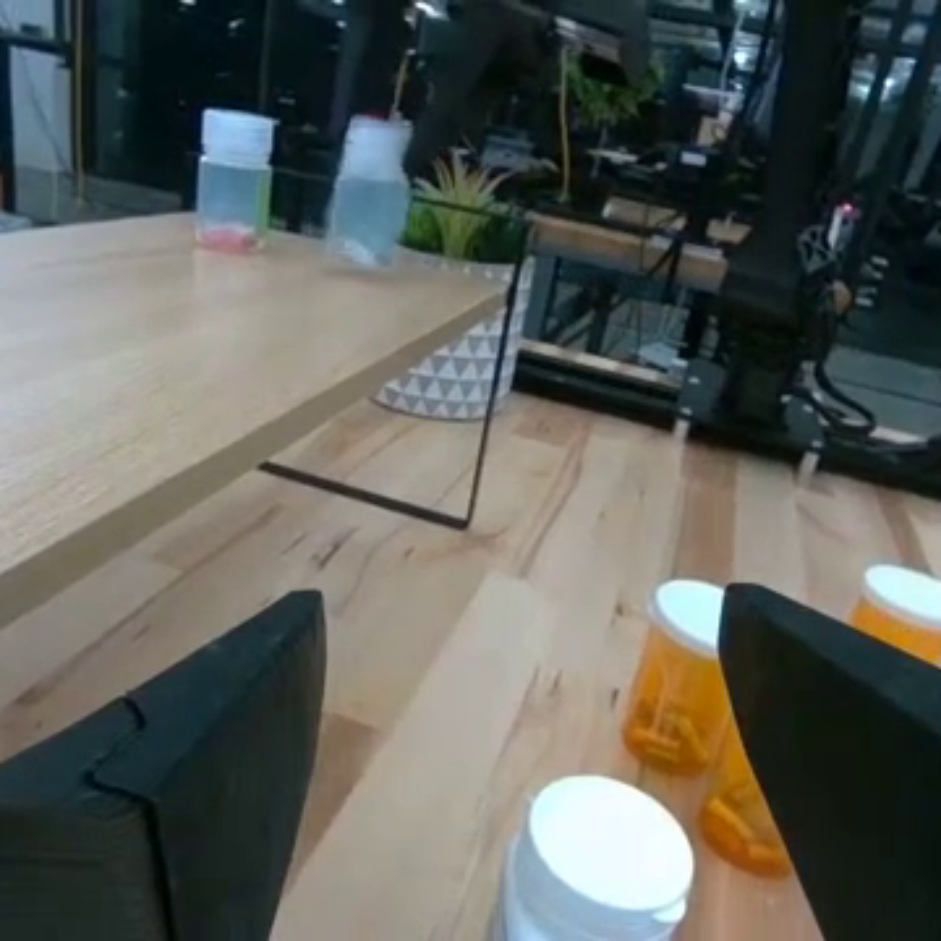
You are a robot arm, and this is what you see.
Of the white bottle at (x=597, y=879) or the white cap at (x=903, y=592), which one would someone be wrong to call the one on the right in this photo?
Options: the white bottle | the white cap
Answer: the white bottle
Suppose a leash fixed at the camera lets a toy go as far as the white bottle at (x=597, y=879) at most. Could the toy get to the white cap at (x=903, y=592)?
Options: no | yes
Answer: no
If the photo were rotated 180 degrees, which side of the white cap at (x=903, y=592) would the white bottle at (x=597, y=879) be on, left or right?
Options: left | right
Answer: right
